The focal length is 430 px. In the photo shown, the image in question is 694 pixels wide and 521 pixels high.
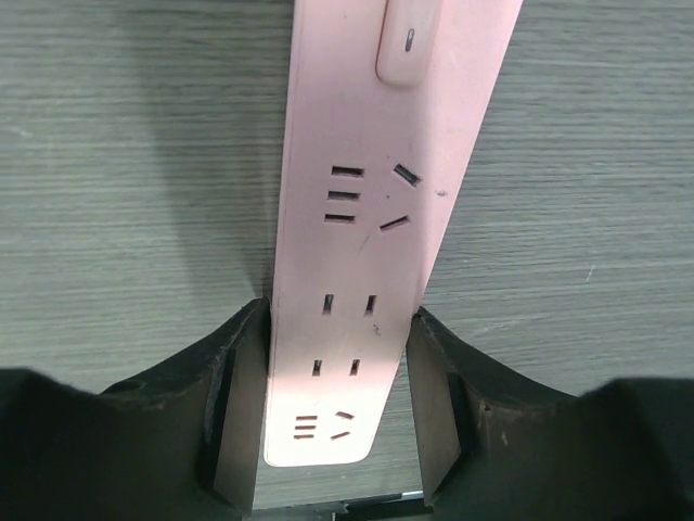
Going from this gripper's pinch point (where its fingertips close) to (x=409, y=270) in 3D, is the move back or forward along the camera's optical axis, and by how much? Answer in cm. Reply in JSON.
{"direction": "back", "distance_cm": 2.0}

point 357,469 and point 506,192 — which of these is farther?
point 357,469

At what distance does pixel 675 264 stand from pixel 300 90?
0.171 meters

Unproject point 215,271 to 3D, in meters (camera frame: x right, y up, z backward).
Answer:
(-0.046, -0.004, -0.145)

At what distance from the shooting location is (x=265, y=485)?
24.0 cm

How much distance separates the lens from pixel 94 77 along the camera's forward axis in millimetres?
104

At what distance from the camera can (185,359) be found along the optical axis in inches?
3.59

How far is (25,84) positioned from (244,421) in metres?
0.098

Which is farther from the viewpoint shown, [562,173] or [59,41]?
[562,173]

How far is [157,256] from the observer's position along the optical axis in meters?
0.138

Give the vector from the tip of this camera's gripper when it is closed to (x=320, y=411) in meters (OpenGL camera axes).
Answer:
(-0.008, -0.039, -0.010)

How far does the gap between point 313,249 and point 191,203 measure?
0.135ft

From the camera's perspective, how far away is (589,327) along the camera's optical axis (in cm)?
19.3

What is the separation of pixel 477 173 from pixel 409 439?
0.157 m

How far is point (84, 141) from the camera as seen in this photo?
113mm

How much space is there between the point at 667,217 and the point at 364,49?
0.137 meters

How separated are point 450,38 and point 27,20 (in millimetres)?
96

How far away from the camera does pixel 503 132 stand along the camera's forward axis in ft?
0.422

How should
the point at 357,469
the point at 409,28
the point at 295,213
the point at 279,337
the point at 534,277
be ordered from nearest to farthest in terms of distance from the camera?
the point at 409,28 < the point at 295,213 < the point at 279,337 < the point at 534,277 < the point at 357,469

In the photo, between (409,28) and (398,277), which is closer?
(409,28)

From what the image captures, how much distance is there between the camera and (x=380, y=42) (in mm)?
93

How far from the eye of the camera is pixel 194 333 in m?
0.161

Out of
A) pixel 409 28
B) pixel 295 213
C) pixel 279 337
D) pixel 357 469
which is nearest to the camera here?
pixel 409 28

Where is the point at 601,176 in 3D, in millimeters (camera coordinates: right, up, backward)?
(86, 28, -143)

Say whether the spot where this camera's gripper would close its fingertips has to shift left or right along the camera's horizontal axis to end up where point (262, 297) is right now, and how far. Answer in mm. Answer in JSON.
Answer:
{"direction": "left", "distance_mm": 27}

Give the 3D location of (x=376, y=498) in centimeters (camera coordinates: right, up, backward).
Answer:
(1.8, -15.4, -27.2)

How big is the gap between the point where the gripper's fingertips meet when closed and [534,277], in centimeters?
8.0
